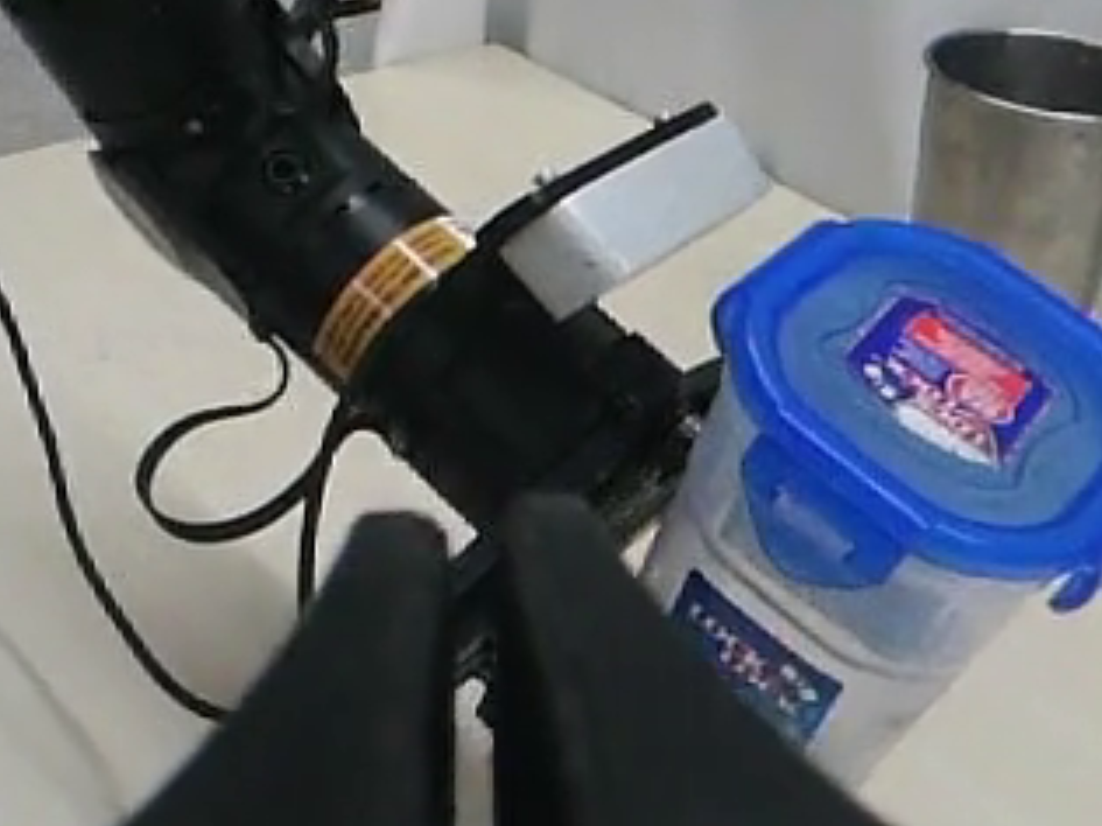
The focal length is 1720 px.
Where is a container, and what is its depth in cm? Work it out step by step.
Pixel: (935, 439)
Edges: (734, 285), (1010, 616)
Size in pixels = sqrt((1010 - 734)^2 + (616 - 285)^2) = 431 px
Real size ≈ 8.0 cm
Depth = focal length * real size / size in pixels = 1720 * 8.0 / 431 = 31.9 cm
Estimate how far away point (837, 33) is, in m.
0.855
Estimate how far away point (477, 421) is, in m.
0.414
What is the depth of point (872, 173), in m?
0.863
